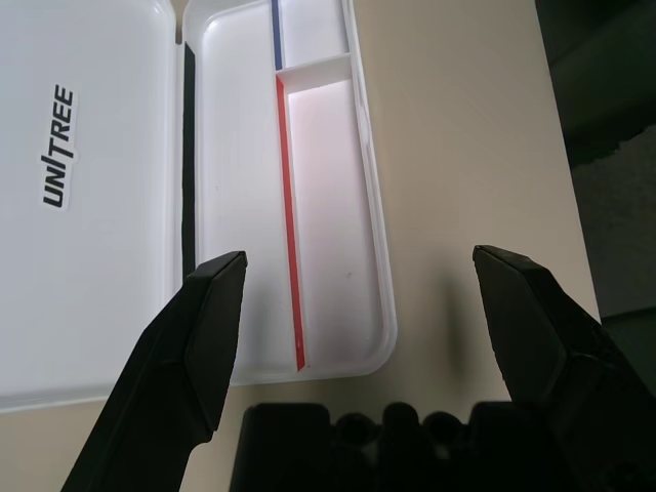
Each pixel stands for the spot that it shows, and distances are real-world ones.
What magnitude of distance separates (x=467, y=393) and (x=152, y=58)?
0.209m

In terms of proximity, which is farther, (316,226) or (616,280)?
(616,280)

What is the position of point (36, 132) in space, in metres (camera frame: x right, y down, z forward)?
(-0.115, -0.045, 0.155)

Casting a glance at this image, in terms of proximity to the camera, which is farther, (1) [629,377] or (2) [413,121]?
(2) [413,121]

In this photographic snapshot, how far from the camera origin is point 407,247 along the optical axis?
0.170m

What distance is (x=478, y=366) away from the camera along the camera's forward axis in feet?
0.503

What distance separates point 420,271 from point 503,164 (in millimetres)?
58

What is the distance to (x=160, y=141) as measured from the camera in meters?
0.189

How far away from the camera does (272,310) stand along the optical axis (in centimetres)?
17.1

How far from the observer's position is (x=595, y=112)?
346 mm

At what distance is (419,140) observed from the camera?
0.181 m

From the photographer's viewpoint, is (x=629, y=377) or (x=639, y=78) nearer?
(x=629, y=377)

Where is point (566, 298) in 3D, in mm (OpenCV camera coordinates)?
(51, 11, 86)

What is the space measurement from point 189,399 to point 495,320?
78 mm

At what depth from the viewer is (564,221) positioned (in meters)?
0.161

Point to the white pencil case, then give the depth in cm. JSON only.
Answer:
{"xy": [93, 257], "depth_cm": 15.7}

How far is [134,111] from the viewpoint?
184mm

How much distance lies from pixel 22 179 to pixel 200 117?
0.083m
